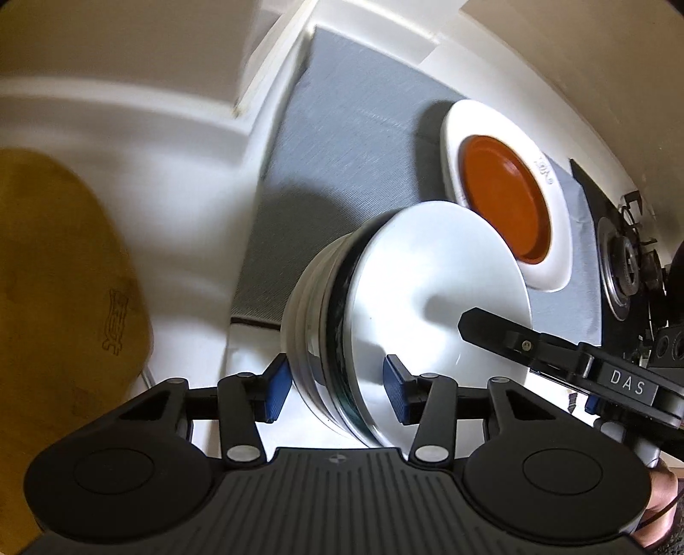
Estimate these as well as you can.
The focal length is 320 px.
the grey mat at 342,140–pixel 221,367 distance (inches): 8
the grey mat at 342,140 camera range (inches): 10
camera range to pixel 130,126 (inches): 7
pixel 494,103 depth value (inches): 15
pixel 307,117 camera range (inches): 9
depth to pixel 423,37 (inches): 11
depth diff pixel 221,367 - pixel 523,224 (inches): -5
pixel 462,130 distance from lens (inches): 11
